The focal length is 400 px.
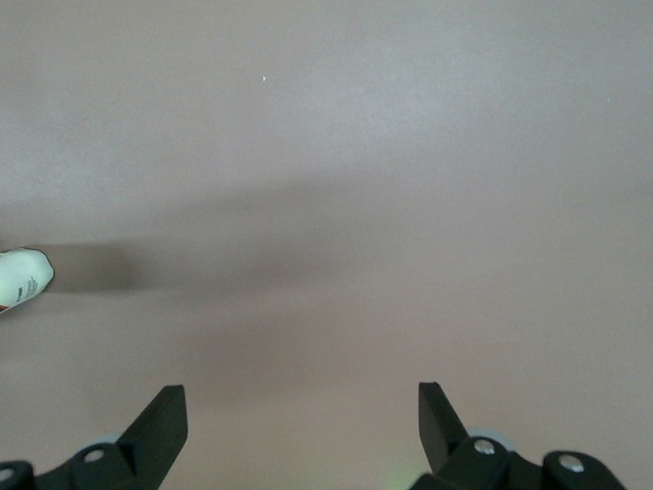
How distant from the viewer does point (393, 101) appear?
51.8 cm

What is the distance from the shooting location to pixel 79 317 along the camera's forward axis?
1.954 ft

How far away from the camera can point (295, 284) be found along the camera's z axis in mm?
582

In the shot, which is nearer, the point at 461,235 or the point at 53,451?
the point at 461,235

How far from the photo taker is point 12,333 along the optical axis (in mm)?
602

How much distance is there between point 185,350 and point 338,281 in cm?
26.2

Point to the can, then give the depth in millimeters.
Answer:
[22, 278], 512 millimeters

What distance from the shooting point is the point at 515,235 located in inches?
22.18

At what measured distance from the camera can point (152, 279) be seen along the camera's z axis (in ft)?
1.901

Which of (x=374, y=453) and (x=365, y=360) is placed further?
(x=374, y=453)

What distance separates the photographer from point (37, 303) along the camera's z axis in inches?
23.19

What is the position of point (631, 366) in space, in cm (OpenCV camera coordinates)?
(47.6, 19.0, 61.6)

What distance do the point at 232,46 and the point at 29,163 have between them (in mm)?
323

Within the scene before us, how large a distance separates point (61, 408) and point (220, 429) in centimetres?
26.0

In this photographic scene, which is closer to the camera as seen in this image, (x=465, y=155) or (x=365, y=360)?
(x=465, y=155)

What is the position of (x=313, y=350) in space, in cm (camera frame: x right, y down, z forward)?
(-2.4, 16.0, 60.9)

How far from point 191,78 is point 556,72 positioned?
47.5 centimetres

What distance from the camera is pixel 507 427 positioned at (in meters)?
0.645
